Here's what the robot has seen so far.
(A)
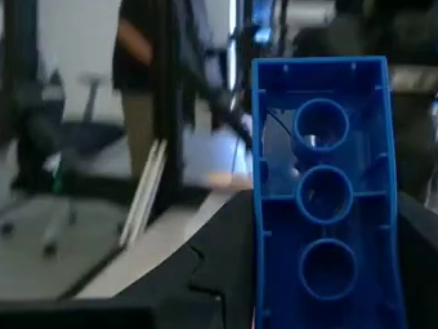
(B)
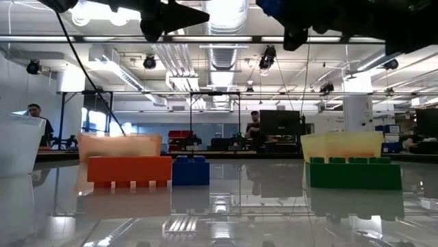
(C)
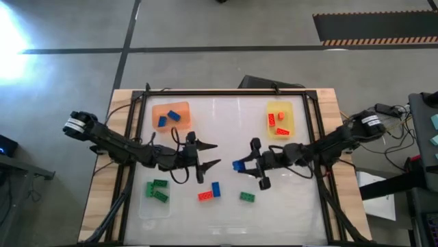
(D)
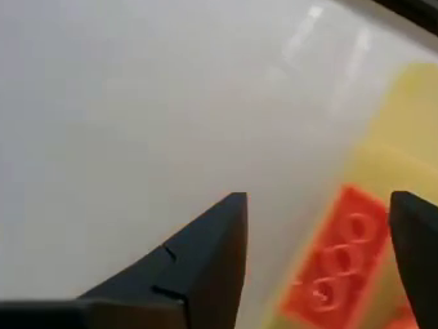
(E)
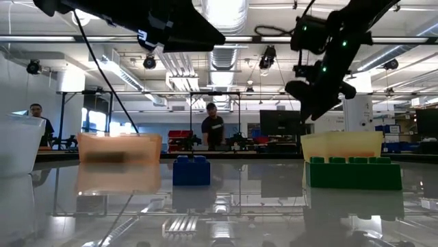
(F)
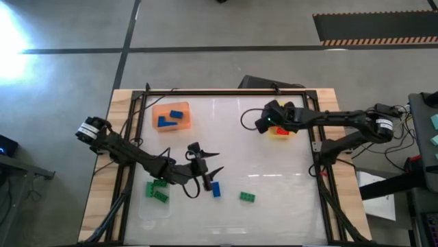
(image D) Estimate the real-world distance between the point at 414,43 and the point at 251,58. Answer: ~100 mm
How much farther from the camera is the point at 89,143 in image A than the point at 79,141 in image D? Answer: 2040 mm
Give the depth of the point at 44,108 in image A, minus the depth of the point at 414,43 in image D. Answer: 528 mm
